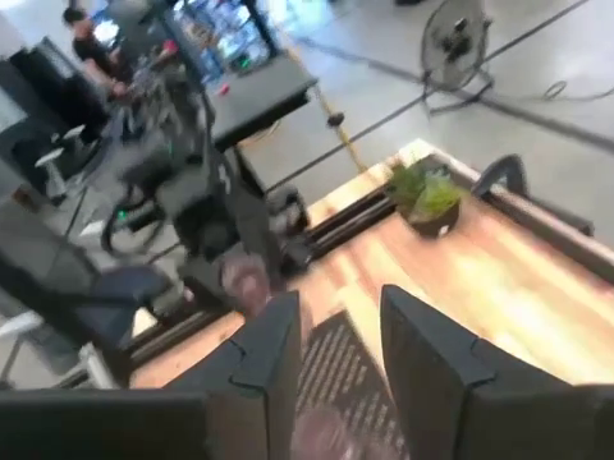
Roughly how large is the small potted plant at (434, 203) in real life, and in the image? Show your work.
True span ≈ 11.0 cm
Endpoints: (391, 196), (459, 208)
Span in the image = √((459 − 391)² + (208 − 196)²) = 69 px
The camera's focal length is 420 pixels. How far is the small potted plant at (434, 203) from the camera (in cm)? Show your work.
Distance = focal length × true span / span in the image = 420 × 11.0 / 69 = 67.0 cm
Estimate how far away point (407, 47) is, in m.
3.917
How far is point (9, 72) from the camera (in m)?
4.317
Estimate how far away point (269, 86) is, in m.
1.317
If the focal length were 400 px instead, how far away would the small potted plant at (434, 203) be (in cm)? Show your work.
Distance = focal length × true span / span in the image = 400 × 11.0 / 69 = 63.8 cm
